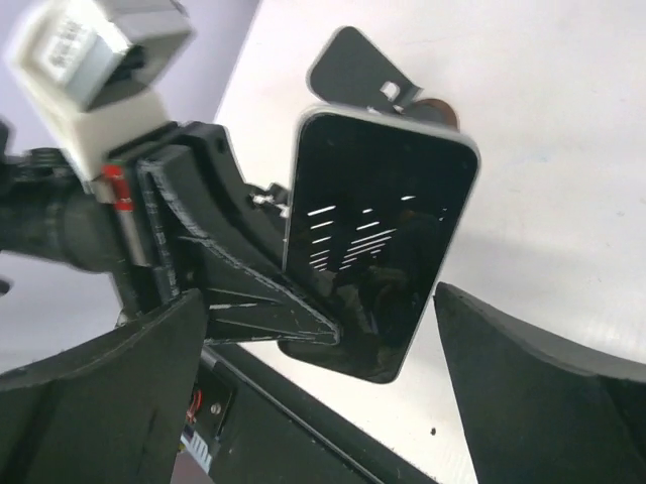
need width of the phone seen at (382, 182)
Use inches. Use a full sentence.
A grasp on the phone seen at (382, 182) requires a jaw opening of about 2.7 in.
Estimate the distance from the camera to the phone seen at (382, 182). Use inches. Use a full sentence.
Looking through the camera, the phone seen at (382, 182) is about 6.2 in away.
